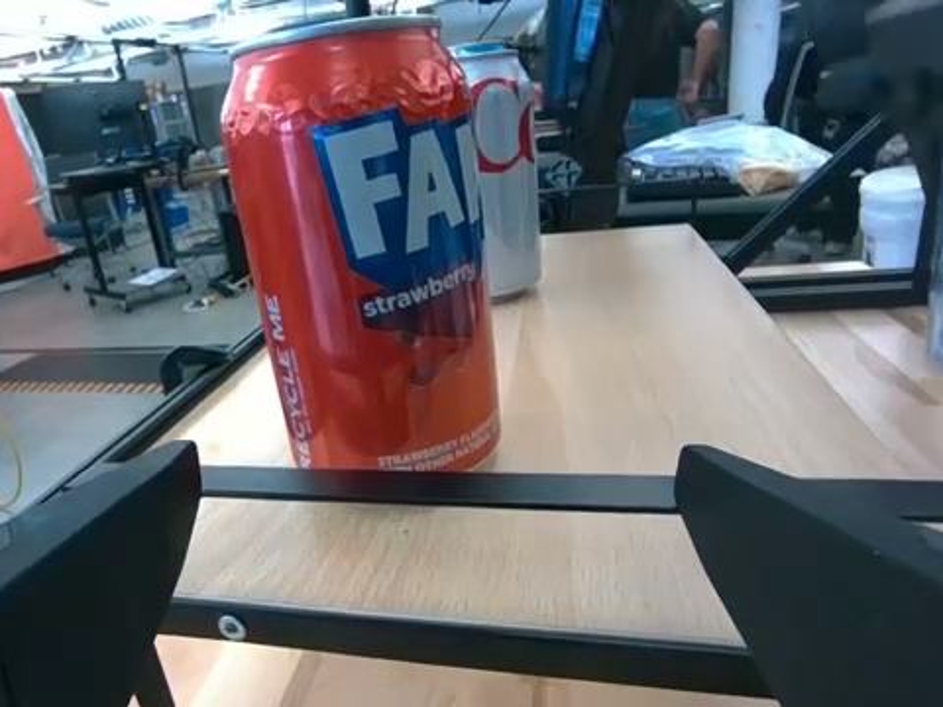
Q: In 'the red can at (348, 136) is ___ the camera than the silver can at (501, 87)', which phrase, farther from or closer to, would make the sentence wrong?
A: farther from
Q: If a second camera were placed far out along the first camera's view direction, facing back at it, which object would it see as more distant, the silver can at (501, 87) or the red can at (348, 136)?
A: the red can
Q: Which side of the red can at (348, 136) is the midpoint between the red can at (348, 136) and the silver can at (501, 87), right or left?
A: right
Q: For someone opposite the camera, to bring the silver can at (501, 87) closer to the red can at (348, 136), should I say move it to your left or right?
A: right
